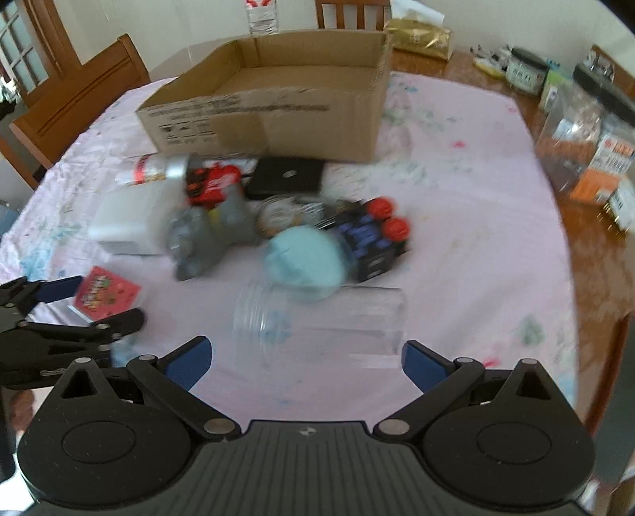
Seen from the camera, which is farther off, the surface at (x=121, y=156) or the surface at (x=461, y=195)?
surface at (x=121, y=156)

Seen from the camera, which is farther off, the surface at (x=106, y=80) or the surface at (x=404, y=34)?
surface at (x=106, y=80)

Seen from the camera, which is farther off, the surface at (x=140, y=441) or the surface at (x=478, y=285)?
surface at (x=478, y=285)

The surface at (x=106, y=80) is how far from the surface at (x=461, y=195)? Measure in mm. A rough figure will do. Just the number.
804

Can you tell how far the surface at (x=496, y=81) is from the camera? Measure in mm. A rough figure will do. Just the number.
366

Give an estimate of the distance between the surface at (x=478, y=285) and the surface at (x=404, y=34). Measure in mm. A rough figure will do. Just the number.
503

